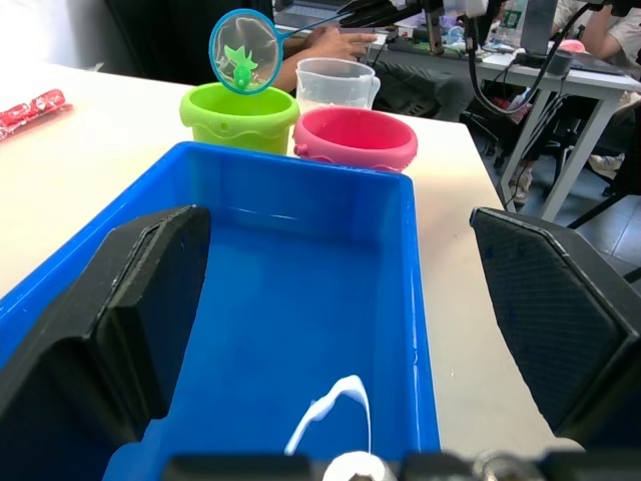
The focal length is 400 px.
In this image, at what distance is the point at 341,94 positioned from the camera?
1.449 ft

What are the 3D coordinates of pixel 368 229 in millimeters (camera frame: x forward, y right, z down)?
(333, 42, -9)

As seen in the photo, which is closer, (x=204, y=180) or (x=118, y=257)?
(x=118, y=257)

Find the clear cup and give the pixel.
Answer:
[336, 84]

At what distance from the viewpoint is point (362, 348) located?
0.249m

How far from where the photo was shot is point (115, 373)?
0.059m

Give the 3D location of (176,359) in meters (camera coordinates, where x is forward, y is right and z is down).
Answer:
(0.074, -0.027, 0.022)

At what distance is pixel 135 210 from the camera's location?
26.3 centimetres

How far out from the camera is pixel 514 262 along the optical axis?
80 millimetres

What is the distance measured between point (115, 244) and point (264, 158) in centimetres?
25.9

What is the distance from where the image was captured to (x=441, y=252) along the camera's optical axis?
0.370 meters

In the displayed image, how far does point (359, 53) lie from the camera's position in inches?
39.75

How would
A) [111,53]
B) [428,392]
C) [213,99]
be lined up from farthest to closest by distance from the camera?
[111,53] > [213,99] > [428,392]

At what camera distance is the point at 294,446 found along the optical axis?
0.193 m

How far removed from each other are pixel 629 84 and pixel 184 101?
1.184 meters

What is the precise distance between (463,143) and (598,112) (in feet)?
2.592

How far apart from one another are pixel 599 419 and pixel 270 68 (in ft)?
1.262

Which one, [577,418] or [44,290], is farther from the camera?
[44,290]
